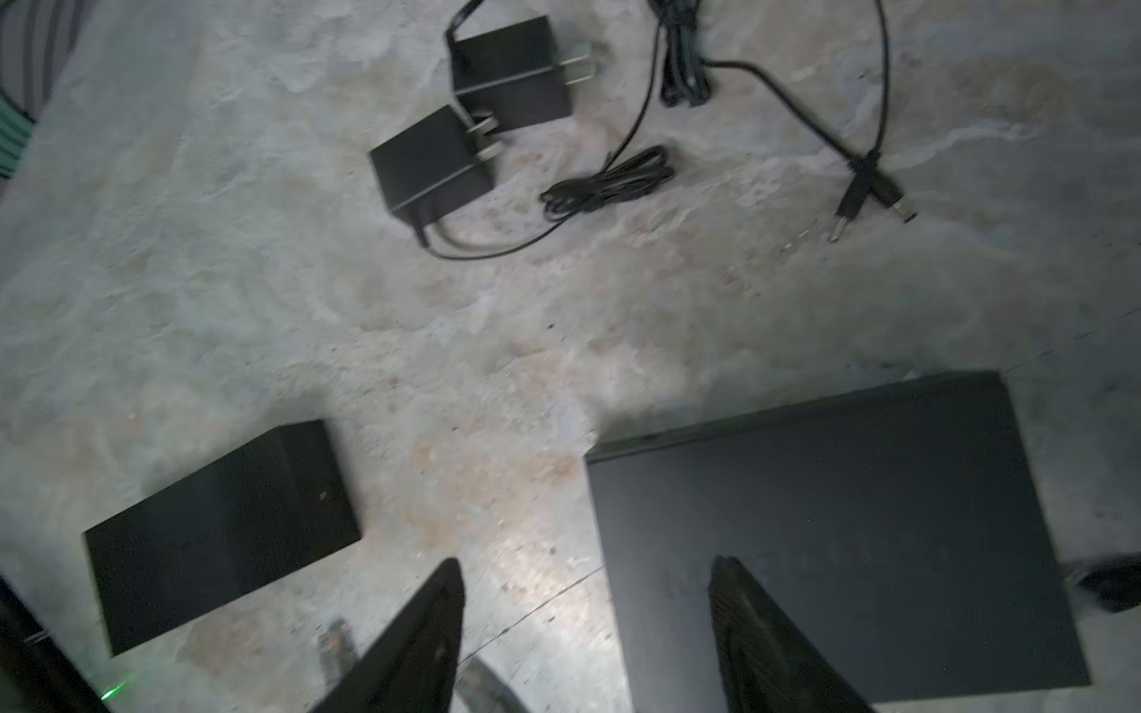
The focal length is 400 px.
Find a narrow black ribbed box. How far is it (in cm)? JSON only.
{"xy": [255, 516], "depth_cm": 20.3}
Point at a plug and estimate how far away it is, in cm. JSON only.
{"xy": [429, 164], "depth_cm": 19.5}
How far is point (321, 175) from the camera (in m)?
0.238
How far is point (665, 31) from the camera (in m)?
0.201
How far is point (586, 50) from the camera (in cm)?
20.9
